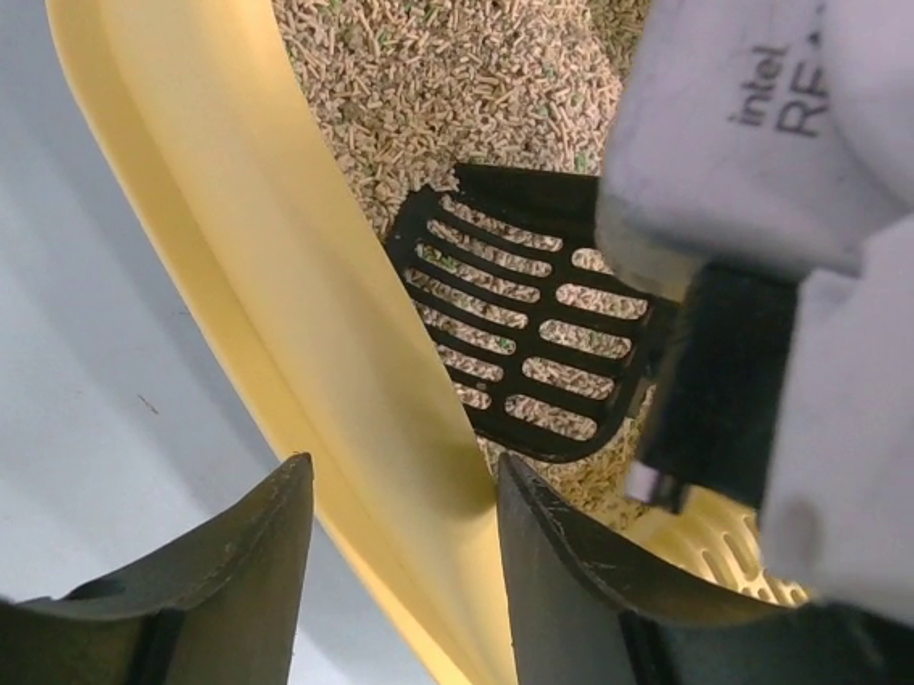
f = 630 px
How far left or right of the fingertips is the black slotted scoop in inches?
right by 2 inches
